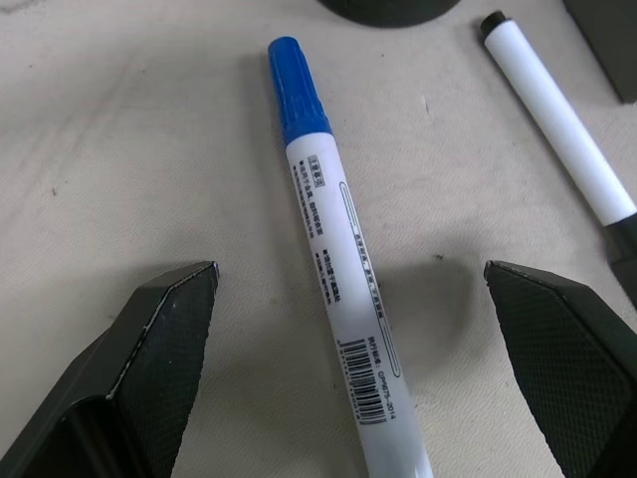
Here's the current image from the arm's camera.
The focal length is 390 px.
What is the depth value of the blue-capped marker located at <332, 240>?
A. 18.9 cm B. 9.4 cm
B
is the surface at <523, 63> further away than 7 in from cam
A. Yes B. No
B
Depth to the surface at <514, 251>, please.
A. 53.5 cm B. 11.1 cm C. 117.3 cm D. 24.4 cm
B
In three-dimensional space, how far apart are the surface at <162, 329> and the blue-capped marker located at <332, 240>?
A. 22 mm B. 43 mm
B
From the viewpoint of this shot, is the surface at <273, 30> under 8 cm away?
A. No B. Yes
A
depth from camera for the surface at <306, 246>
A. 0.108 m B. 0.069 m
A
